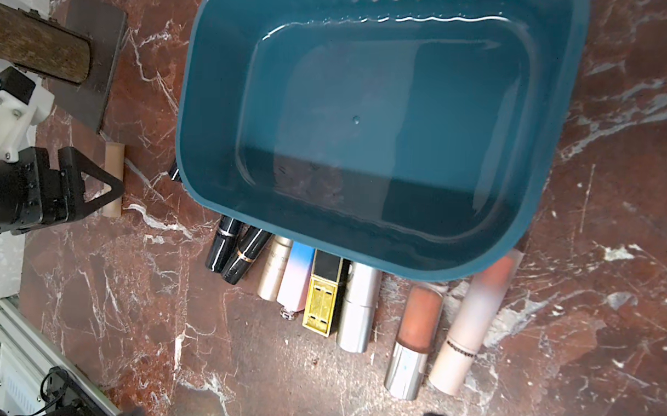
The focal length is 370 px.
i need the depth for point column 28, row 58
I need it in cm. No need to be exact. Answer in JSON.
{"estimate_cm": 39}
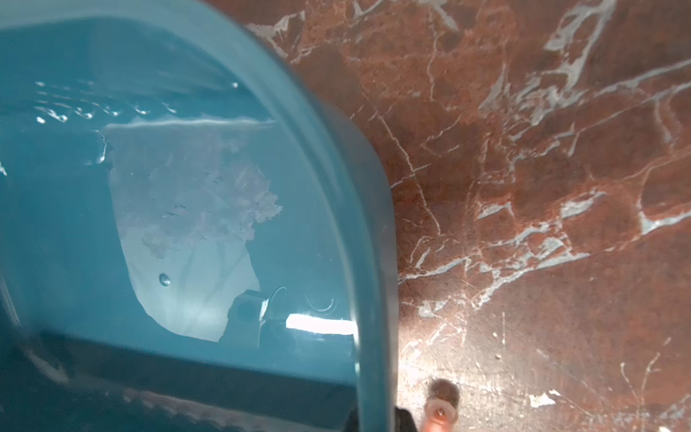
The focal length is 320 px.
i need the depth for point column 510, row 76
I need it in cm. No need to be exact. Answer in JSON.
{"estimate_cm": 14}
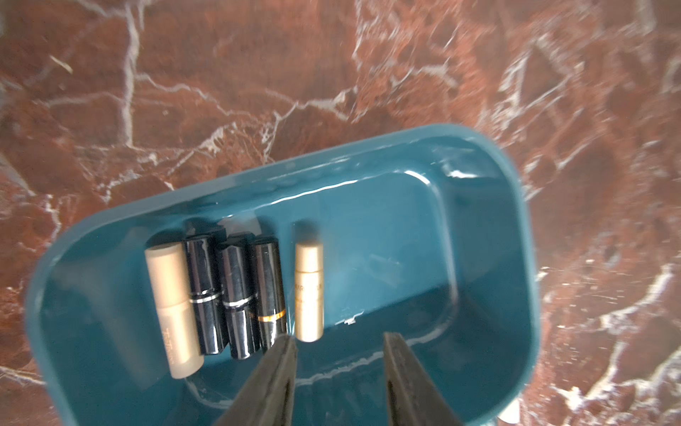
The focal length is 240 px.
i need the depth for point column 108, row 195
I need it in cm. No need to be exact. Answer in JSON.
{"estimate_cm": 16}
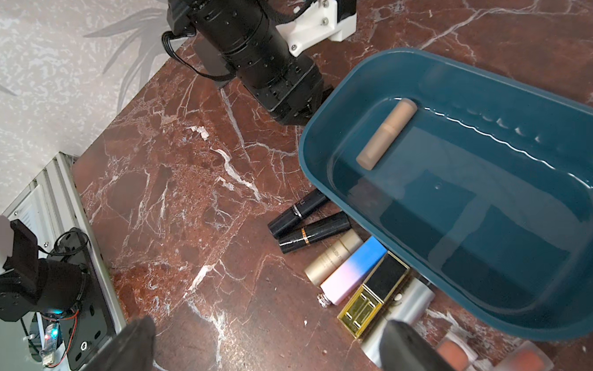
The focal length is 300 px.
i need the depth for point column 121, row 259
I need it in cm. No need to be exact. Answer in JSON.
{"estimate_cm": 42}
